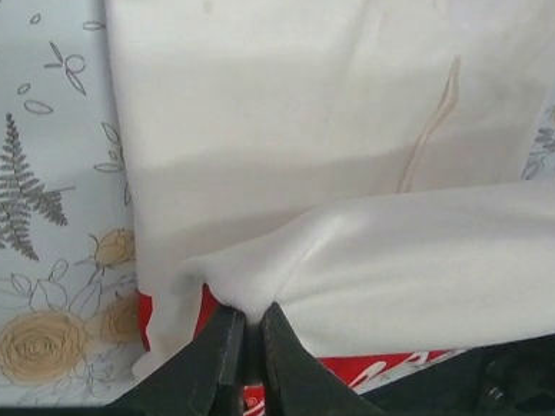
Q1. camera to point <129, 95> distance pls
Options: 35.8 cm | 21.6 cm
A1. 21.6 cm

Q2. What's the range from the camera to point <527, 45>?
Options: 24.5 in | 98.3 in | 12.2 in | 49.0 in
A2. 12.2 in

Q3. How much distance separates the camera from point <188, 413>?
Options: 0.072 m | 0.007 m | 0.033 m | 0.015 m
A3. 0.072 m

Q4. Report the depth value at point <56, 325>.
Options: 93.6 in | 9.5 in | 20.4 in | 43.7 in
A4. 9.5 in

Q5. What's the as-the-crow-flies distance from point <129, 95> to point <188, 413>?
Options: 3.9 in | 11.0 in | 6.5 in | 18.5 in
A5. 6.5 in

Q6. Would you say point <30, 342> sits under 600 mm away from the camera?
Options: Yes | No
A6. Yes

